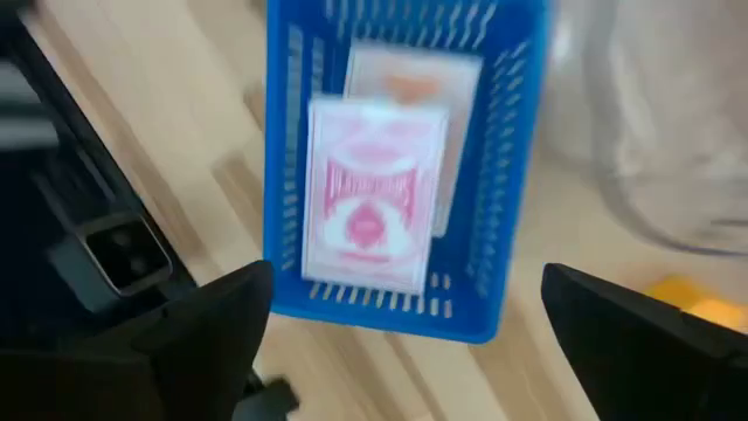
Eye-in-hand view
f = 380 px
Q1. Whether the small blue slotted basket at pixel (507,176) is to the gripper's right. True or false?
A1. true

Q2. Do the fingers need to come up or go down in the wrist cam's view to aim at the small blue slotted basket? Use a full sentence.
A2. Going by the hand-eye camera, the hand must shift toward the small blue slotted basket up.

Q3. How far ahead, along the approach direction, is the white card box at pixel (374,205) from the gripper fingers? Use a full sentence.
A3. The fingertips would draw even with the white card box after a forward move of 7.9 cm.

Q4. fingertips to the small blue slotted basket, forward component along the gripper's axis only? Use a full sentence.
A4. Projected onto the approach axis, the distance from the fingertips to the small blue slotted basket comes to 6.3 cm.

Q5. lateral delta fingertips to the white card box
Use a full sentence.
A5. Relative to the jaws, the side-to-side position of the white card box is 1.1 cm to the left.

